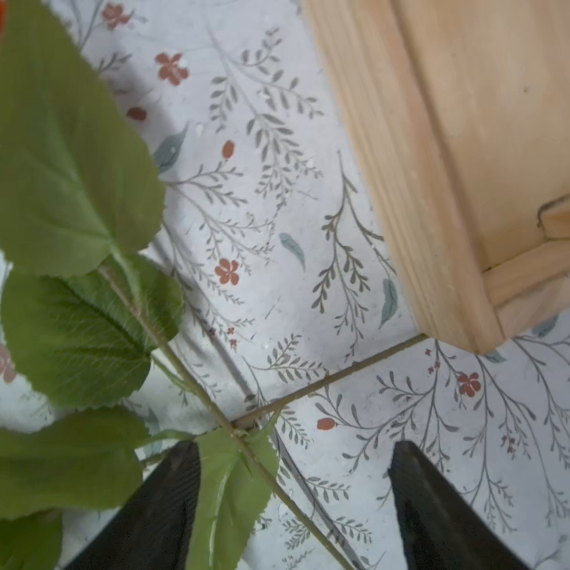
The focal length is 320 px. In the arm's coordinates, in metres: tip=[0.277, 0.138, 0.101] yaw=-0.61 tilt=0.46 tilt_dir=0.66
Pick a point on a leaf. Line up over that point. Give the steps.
Leaf: at (232, 474)
Going straight down, the gripper lands at: (273, 369)
Error right in the picture: about -0.023 m
Error up in the picture: about -0.055 m
Picture right, in the arm's axes = (cos(yaw), sin(yaw)) = (cos(-0.61), sin(-0.61)) = (0.820, -0.573)
Picture up, in the arm's axes = (-sin(yaw), cos(yaw)) = (0.573, 0.820)
Move = error right * picture right + error up * picture up = -0.023 * (0.820, -0.573) + (-0.055) * (0.573, 0.820) = (-0.050, -0.032) m
Goal = tip + move = (0.277, 0.138) + (-0.050, -0.032) = (0.227, 0.106) m
Length of the move = sqrt((-0.050)^2 + (-0.032)^2) = 0.059 m
Lined up already (within 0.02 m)? 0.059 >= 0.02, so no
